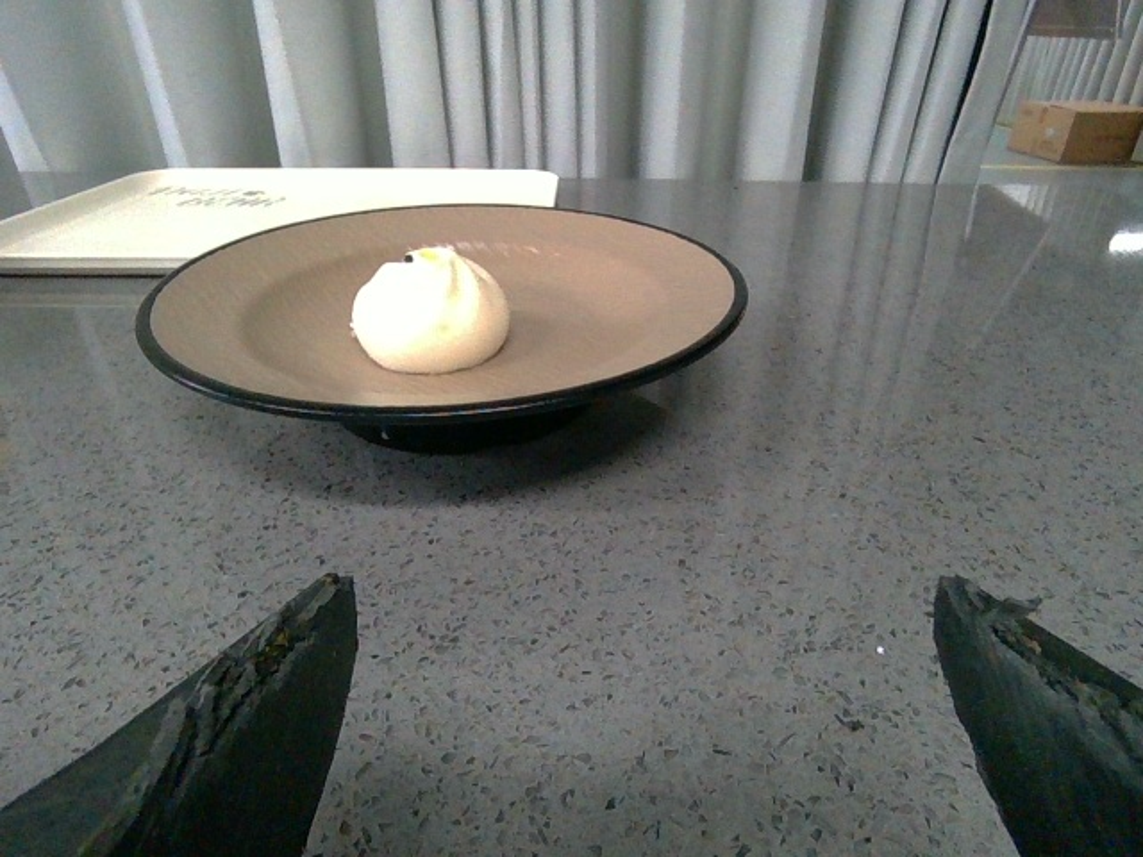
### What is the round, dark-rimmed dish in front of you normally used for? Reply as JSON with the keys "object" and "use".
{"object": "plate", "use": "serving or holding food"}

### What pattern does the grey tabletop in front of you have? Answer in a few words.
Small speckles, like terrazzo

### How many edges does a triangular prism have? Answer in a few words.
Nine edges

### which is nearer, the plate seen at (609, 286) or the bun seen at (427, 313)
the bun

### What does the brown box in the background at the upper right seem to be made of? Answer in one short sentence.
It seems to be made of cardboard.

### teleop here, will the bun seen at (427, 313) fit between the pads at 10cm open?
yes

